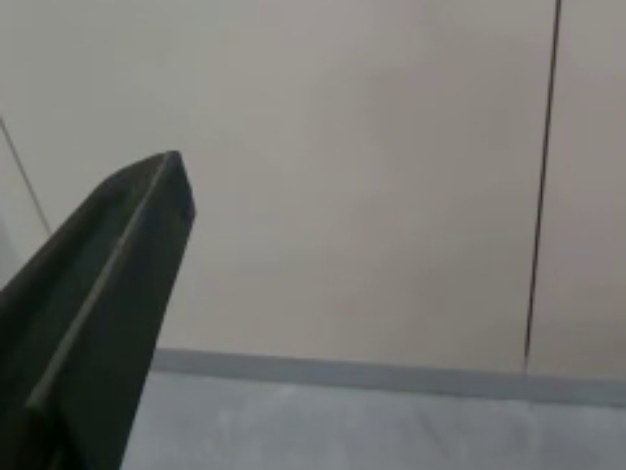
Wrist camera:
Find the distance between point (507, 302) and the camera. 67.1 centimetres.
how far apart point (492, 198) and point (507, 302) 11.2 centimetres.
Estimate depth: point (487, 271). 65.1 centimetres.
